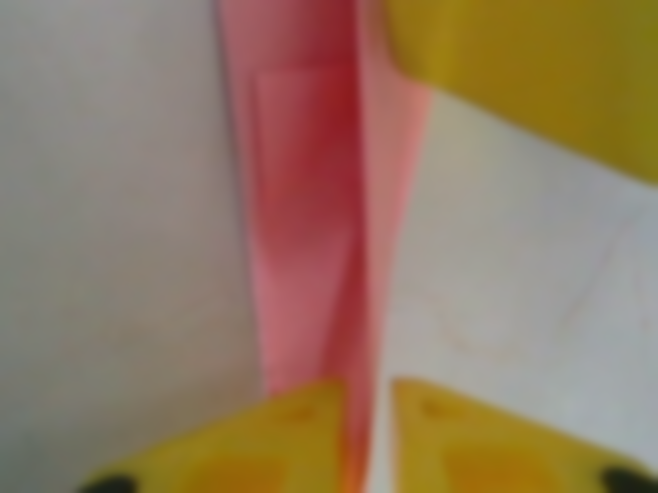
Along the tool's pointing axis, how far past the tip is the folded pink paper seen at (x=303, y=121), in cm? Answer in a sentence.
Depth-wise, along the approach, the folded pink paper seen at (x=303, y=121) lies in front of the fingers by 1.8 centimeters.
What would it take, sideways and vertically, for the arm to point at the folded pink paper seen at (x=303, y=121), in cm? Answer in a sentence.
The lateral and vertical move bringing the gripper in line with the folded pink paper seen at (x=303, y=121) is 1.0 centimeters to the left and 4.0 centimeters up.
